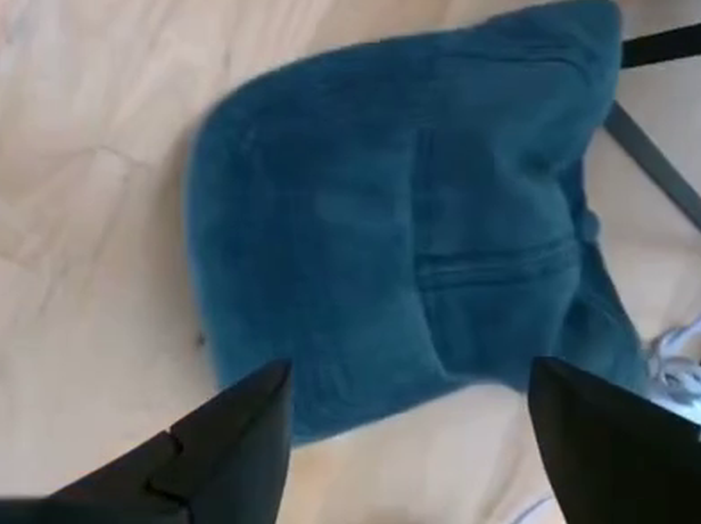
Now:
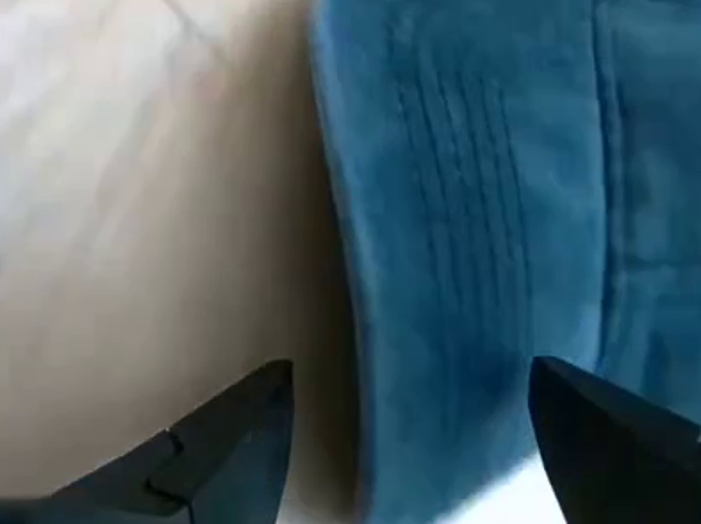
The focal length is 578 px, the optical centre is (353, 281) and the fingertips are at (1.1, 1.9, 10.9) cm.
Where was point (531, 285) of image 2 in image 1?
[329, 284]
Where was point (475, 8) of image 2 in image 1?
[310, 107]
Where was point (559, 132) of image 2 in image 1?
[366, 182]
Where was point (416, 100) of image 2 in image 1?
[242, 188]
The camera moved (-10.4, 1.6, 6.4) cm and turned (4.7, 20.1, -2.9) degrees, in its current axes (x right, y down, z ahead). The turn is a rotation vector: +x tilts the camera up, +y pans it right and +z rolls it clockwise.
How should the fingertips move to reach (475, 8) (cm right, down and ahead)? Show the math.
Match in image 1: (310, 107)
Lens distortion: small
Corrected for the turn = (310, 107) rotated by (-4.7, -20.1, 2.9) degrees = (104, 137)
Parallax in x = 104 - 475 = -371 px
Pixels from centre = 104 - 353 = -249 px
Depth = (focal length * move right - pixels from centre * move ahead) / parallax = (578 * (-10.4) - (-249) * 6.4) / (-371) = (-6011.2 - (-1593.6)) / (-371) = -4417.6 / (-371) = 11.9 cm
Right of the camera = (x - centre x) * depth / focal length = (475 - 353) * 11.9 / 578 = 2.5 cm
Down from the camera = (y - centre y) * depth / focal length = (8 - 281) * 11.9 / 578 = -5.6 cm
Offset = (right, down, depth) - fingertips = (2.5, -5.6, 11.9) - (1.1, 1.9, 10.9) = (1.4, -7.5, 1.0) cm
Between the fingers? no
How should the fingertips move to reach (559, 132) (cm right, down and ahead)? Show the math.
Match in image 1: (366, 182)
Lens distortion: small
Corrected for the turn = (366, 182) rotated by (-4.7, -20.1, 2.9) degrees = (161, 222)
Parallax in x = 161 - 559 = -398 px
Pixels from centre = 161 - 353 = -192 px
Depth = (focal length * move right - pixels from centre * move ahead) / parallax = (578 * (-10.4) - (-192) * 6.4) / (-398) = (-6011.2 - (-1228.8)) / (-398) = -4782.4 / (-398) = 12.0 cm
Right of the camera = (x - centre x) * depth / focal length = (559 - 353) * 12.0 / 578 = 4.3 cm
Down from the camera = (y - centre y) * depth / focal length = (132 - 281) * 12.0 / 578 = -3.1 cm
Offset = (right, down, depth) - fingertips = (4.3, -3.1, 12.0) - (1.1, 1.9, 10.9) = (3.2, -5.0, 1.1) cm
Between the fingers? no
